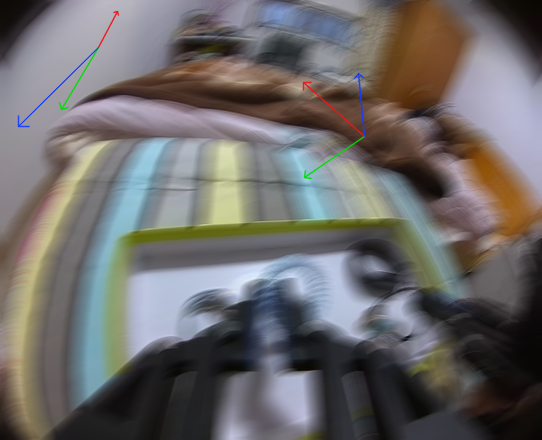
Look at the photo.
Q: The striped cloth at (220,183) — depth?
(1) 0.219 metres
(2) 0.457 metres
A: 1
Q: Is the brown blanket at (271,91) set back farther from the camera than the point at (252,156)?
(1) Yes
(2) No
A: 1
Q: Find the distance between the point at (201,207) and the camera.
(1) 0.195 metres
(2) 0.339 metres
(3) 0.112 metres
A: 1
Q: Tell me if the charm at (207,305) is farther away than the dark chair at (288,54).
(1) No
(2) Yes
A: 1
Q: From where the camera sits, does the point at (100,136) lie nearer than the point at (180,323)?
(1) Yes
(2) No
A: 2
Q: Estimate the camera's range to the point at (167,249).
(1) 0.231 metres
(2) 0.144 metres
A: 2
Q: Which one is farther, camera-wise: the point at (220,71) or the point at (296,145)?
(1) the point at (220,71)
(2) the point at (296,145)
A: 1
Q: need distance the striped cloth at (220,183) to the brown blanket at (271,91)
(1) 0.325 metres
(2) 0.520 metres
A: 2
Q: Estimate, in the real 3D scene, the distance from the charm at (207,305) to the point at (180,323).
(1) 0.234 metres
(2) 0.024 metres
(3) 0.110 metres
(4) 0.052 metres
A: 2
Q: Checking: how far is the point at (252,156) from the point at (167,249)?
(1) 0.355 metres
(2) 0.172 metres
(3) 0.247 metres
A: 2
